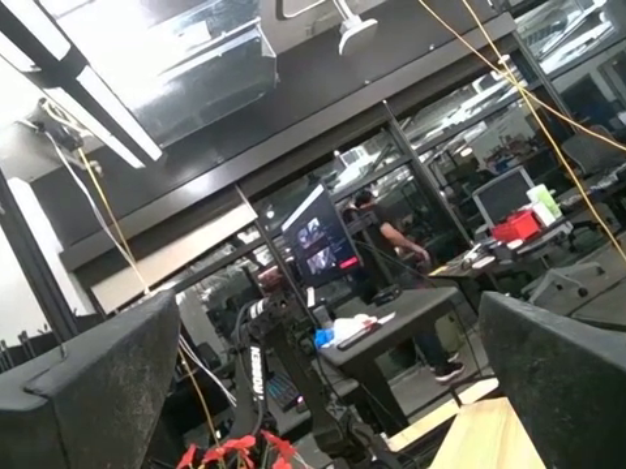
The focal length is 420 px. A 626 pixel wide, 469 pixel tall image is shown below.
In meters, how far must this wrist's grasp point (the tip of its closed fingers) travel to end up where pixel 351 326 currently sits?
1.426

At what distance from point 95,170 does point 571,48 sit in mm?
4365

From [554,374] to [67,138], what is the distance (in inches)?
154.65

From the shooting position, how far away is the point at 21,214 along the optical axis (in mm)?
820

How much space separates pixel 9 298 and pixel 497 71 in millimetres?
4463

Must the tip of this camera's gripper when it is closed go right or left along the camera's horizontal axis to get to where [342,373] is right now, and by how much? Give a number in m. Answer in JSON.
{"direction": "right", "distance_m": 0.084}

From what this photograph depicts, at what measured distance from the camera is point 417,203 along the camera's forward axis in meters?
3.719

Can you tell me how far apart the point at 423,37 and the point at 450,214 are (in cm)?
155.2

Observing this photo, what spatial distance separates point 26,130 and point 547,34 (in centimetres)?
460.2

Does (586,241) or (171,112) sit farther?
(586,241)

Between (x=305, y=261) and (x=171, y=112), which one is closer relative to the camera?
(x=305, y=261)

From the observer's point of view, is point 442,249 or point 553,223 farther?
point 442,249

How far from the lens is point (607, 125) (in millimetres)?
3874

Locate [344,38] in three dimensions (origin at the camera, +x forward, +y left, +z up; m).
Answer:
(2.551, -0.190, 1.185)

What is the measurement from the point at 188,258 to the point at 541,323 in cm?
356.3

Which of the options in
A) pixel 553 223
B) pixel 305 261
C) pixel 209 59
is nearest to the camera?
pixel 305 261

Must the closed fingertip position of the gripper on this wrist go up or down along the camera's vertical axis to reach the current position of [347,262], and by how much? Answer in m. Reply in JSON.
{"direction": "down", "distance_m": 0.076}

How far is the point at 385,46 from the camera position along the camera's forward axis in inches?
143.58

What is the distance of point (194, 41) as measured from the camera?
2.652 meters

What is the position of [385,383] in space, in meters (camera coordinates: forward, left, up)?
(1.304, -0.221, -0.460)

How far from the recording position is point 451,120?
3.782 m

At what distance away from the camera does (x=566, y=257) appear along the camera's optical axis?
154.11 inches

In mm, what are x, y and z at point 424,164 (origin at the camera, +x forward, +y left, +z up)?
(3717, -968, 608)

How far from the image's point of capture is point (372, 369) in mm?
1302

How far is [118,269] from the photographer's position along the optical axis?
3.448m

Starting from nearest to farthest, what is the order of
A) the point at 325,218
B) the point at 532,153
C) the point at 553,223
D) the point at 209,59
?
the point at 325,218 < the point at 553,223 < the point at 209,59 < the point at 532,153

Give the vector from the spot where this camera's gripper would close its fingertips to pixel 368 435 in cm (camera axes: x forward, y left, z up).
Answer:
(69.6, -9.9, -36.6)
